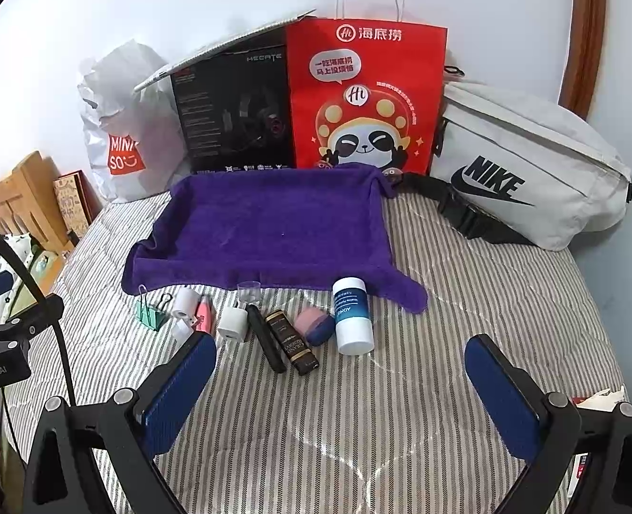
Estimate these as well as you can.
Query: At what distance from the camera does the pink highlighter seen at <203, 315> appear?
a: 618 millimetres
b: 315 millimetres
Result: b: 315 millimetres
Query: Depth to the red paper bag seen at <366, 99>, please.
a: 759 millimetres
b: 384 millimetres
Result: b: 384 millimetres
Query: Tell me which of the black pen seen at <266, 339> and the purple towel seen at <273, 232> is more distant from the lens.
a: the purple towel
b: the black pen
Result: a: the purple towel
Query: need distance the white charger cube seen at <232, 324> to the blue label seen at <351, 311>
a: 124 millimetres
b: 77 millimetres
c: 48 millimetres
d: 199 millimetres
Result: a: 124 millimetres
